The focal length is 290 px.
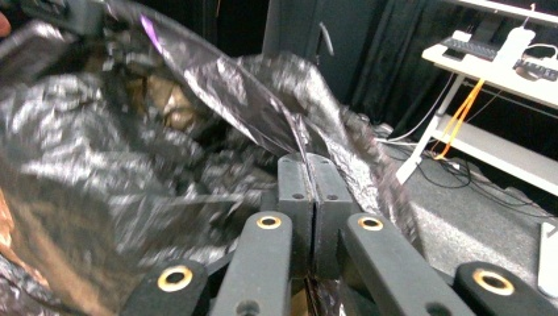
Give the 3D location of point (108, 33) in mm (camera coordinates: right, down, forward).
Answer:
(-111, -81, 186)

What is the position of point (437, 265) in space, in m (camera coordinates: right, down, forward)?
(0.686, 0.464, 1.224)

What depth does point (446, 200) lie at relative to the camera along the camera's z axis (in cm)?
156.3

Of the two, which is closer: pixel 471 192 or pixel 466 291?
pixel 466 291

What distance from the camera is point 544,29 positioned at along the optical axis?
123.6 centimetres

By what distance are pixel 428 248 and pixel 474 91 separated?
703 mm

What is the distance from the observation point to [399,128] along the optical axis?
72.86 inches

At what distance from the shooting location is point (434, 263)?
1.229m

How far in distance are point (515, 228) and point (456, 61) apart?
0.998m

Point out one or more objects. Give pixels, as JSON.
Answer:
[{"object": "bag", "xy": [132, 152]}]

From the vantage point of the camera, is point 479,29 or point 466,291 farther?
point 479,29

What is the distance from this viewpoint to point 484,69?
105.2 cm

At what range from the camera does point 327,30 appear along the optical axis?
1.362 metres

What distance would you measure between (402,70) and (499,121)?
61.6 centimetres

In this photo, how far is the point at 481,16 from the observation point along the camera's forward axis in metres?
1.370

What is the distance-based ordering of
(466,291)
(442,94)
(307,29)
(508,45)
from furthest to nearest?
(442,94) > (307,29) > (508,45) > (466,291)

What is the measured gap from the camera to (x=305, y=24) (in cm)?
131.9

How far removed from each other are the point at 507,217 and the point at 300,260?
1916mm
